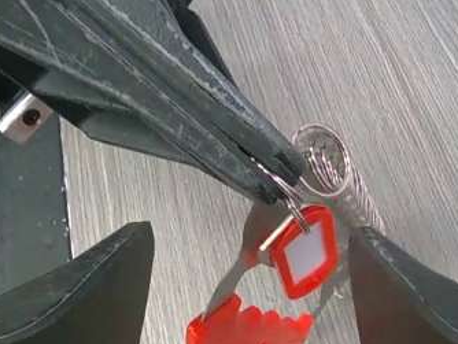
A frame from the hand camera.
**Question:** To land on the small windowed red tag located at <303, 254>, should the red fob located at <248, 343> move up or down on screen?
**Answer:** up

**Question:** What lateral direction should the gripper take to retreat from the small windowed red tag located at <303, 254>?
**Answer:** left

